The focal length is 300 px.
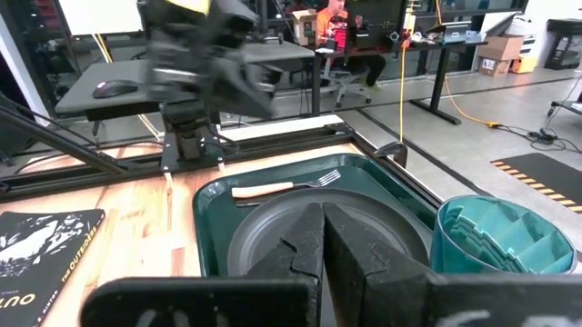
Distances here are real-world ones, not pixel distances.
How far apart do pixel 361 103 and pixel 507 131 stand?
1.441 m

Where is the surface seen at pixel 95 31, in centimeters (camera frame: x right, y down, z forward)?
(-171.6, -111.3, 246.3)

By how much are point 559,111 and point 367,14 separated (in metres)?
2.548

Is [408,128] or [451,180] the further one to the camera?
[408,128]

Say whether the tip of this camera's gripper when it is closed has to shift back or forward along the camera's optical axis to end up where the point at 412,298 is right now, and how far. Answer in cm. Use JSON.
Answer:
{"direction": "back", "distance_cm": 6.8}

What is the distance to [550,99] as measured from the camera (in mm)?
3408

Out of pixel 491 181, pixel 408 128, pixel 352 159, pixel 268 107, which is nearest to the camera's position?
pixel 268 107

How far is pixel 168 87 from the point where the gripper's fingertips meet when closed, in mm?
259

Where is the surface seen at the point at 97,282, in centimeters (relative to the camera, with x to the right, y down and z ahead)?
(-25.5, 15.4, 37.1)

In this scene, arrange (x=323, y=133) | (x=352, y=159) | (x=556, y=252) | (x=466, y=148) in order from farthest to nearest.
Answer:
(x=466, y=148), (x=323, y=133), (x=352, y=159), (x=556, y=252)

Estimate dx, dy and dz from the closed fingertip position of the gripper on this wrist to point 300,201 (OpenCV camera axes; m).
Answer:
(-0.005, 0.044, 0.365)

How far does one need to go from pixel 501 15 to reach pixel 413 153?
3264 millimetres

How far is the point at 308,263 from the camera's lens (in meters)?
0.062

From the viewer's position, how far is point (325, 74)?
3354 mm

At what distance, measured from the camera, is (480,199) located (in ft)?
0.840

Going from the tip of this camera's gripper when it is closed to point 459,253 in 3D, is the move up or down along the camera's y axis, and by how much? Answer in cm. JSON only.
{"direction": "down", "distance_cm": 4.7}

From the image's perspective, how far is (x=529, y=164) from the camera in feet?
7.134

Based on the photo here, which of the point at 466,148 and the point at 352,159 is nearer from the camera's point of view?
the point at 352,159

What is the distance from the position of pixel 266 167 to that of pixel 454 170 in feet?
6.339

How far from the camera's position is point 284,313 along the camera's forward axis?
0.114 ft

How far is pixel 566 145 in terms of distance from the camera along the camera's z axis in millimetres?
2432

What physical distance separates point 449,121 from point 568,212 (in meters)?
1.354

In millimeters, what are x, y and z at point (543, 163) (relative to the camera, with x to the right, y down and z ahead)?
(1847, 11, 2185)

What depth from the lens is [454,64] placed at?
14.515 feet

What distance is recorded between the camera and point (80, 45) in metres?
2.729

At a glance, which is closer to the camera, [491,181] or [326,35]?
[491,181]

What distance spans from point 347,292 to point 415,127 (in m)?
2.943
